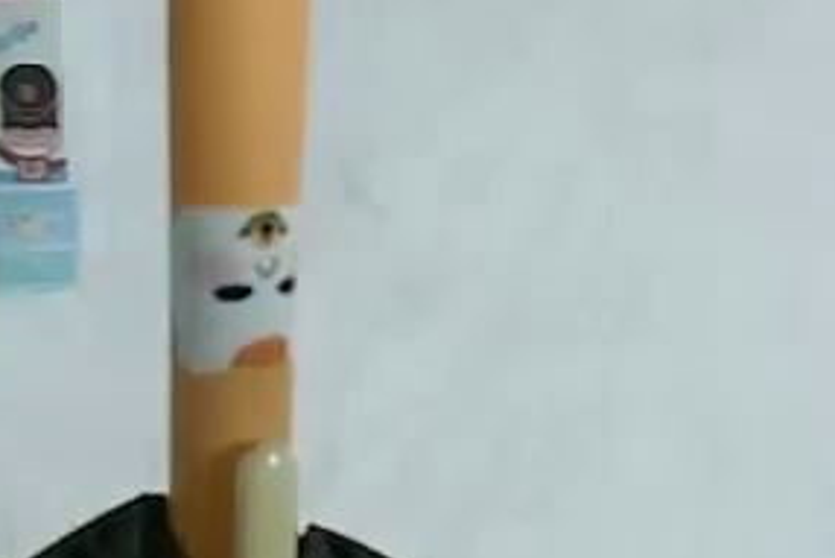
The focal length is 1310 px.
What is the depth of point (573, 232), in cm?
24.7
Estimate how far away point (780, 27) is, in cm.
24.6
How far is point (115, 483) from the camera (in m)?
0.24
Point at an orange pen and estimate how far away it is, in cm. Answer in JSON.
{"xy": [237, 86], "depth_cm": 11.0}
